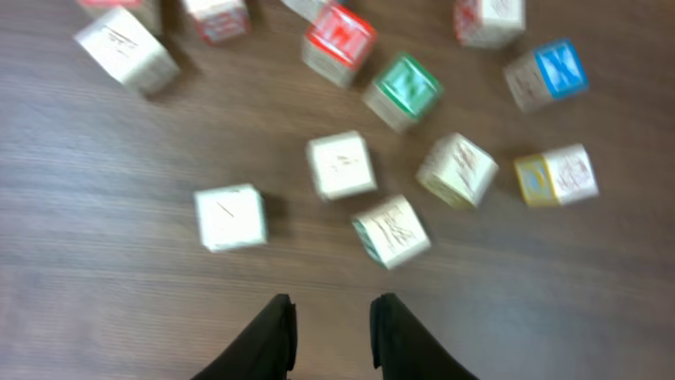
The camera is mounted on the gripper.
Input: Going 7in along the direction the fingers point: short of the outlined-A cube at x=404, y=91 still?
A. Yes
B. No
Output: B.
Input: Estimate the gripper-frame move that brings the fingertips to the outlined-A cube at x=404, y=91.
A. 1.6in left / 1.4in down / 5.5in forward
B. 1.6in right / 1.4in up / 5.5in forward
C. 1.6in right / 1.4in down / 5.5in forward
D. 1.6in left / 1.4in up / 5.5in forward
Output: B.
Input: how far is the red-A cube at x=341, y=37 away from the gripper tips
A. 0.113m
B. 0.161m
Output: B.
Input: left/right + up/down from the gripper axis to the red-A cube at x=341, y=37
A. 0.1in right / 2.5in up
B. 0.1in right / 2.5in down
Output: A.
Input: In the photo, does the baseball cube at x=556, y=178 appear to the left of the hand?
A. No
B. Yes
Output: A.
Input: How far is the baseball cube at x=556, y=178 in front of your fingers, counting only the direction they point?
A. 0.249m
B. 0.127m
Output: B.
